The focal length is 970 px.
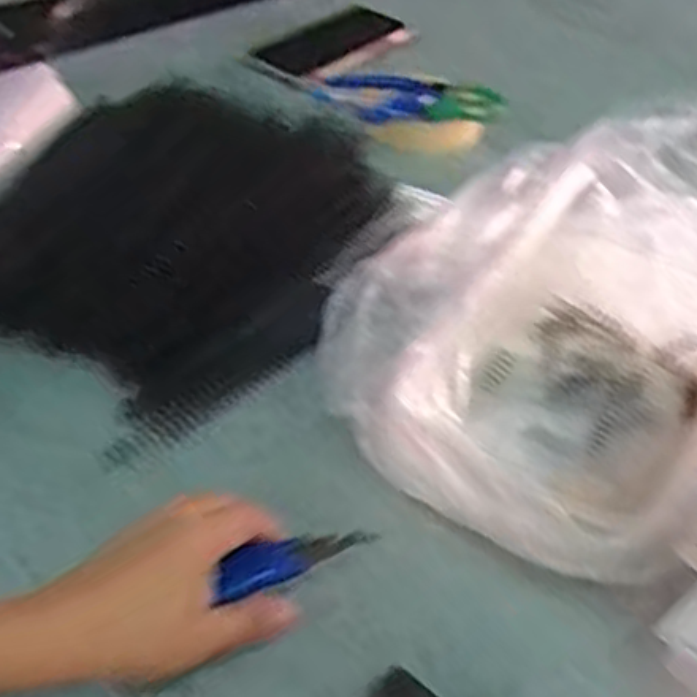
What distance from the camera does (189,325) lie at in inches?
27.39

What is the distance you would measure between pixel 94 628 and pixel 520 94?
1052mm

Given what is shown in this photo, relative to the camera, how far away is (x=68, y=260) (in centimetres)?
67.8

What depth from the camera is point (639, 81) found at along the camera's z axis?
1268mm

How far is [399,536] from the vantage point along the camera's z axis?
0.545 meters

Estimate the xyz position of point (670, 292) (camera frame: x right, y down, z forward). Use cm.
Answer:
(22.0, -3.9, 64.8)

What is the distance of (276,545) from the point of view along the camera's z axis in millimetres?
468

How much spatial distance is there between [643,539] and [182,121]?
482 mm

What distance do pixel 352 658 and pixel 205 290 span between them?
317 millimetres

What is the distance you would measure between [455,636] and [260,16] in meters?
0.950

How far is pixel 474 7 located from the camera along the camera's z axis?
1.322 m

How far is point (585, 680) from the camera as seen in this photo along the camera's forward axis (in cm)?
47.2

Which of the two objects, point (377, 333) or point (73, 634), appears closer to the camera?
point (73, 634)

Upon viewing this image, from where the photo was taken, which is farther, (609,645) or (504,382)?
(504,382)

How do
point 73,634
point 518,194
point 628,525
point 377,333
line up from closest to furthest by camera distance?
point 73,634, point 628,525, point 377,333, point 518,194

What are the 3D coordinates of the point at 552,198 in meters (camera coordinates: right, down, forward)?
(0.129, -0.095, 0.610)

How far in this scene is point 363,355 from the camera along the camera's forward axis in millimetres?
613

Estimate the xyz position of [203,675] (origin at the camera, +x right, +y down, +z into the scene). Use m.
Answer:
(-0.073, 0.165, 0.486)

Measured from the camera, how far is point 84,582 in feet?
1.385

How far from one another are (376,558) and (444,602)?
4.8 centimetres

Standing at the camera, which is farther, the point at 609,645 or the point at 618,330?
the point at 618,330

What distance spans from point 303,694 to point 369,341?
227 millimetres

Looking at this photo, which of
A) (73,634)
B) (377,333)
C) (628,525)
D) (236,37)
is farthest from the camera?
(236,37)
